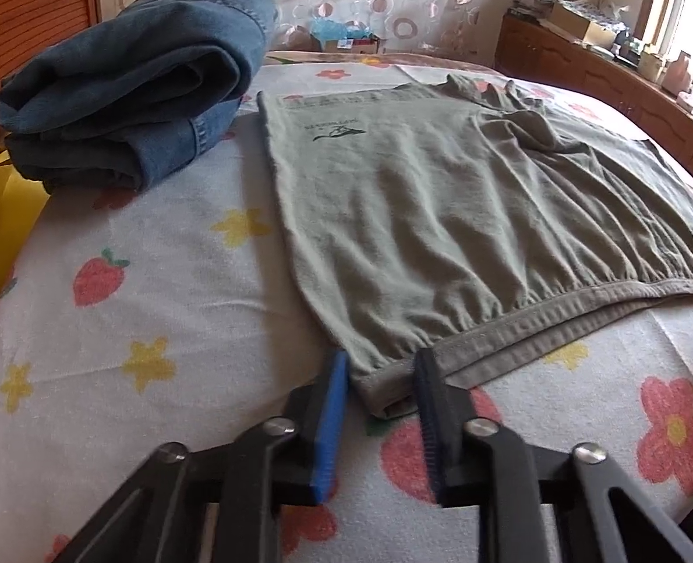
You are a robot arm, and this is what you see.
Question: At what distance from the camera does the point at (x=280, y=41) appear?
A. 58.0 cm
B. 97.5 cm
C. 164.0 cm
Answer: C. 164.0 cm

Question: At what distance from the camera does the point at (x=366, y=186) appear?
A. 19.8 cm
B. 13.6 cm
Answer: A. 19.8 cm

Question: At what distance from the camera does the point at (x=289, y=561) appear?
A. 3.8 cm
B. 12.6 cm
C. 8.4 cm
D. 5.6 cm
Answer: C. 8.4 cm

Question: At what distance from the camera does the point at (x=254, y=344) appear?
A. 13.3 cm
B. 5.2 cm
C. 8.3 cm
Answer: A. 13.3 cm

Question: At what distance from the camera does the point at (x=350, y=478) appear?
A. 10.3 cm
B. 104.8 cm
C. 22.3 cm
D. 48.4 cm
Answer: A. 10.3 cm

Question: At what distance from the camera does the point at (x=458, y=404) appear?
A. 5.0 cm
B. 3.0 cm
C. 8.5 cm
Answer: C. 8.5 cm

